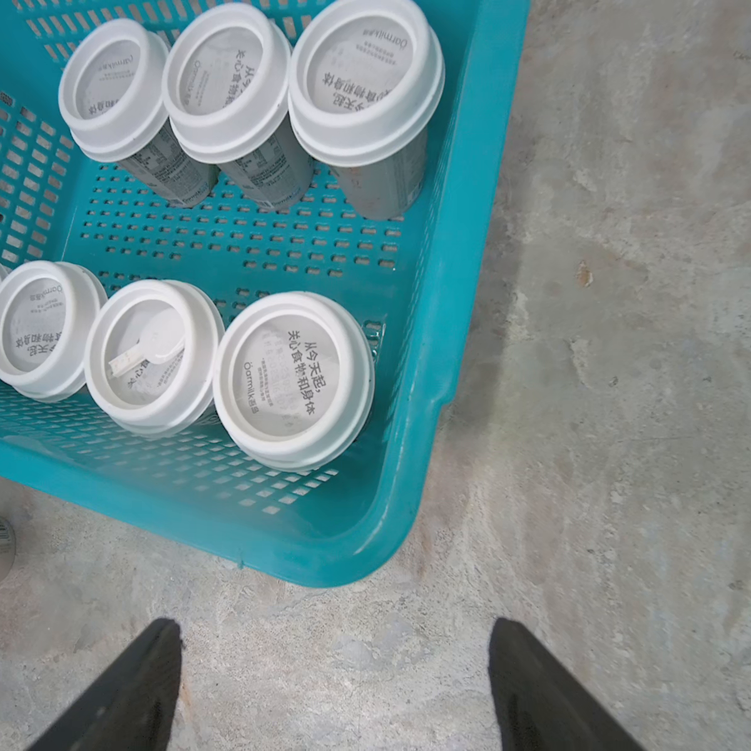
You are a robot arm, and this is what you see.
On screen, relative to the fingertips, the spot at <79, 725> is lower.
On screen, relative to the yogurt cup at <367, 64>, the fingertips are lower.
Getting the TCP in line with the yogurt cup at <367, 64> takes 1.3 cm right and 13.0 cm up.
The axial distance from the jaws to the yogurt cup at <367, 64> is 18.3 cm.
